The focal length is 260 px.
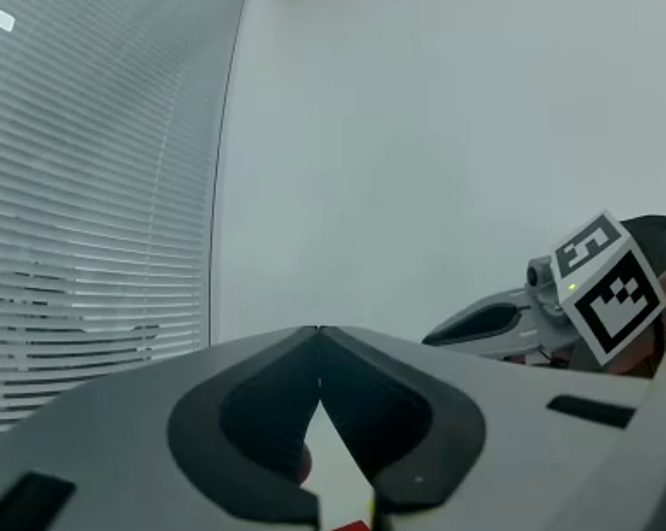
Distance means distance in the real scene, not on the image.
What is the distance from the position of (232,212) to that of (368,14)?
829 mm

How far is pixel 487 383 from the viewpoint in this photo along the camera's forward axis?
0.068 metres

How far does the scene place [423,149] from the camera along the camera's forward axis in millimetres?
622

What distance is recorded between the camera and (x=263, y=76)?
2.401 feet

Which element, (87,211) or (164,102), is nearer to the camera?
(87,211)

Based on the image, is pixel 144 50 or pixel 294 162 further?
pixel 294 162

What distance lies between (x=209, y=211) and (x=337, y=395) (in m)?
0.689

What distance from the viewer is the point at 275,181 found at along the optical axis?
0.768 meters

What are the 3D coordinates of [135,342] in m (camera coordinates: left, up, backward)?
(0.410, -0.183, -0.483)

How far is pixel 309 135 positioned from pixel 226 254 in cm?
43.8

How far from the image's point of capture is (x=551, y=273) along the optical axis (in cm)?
19.1

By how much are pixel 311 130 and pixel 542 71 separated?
70.7 cm

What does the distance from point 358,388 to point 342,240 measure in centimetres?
63.4

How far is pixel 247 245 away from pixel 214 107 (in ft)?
1.425

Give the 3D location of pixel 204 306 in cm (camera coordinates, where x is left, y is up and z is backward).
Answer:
(33.9, -11.9, -66.8)

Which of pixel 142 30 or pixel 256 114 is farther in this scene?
pixel 256 114

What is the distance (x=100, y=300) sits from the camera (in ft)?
1.364

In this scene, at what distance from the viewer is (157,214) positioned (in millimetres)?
531

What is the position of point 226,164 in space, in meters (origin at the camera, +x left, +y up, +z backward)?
(0.315, 0.286, -0.687)

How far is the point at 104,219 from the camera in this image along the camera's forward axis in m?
0.413

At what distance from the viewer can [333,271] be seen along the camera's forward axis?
729 millimetres
